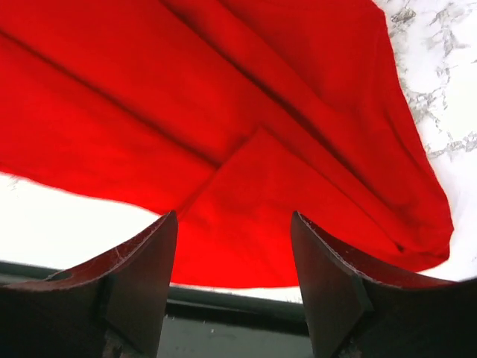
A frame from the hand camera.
Prompt: Forward distance along the gripper's axis, fingertips to the red t-shirt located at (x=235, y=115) (metres)?
Response: About 0.077 meters.

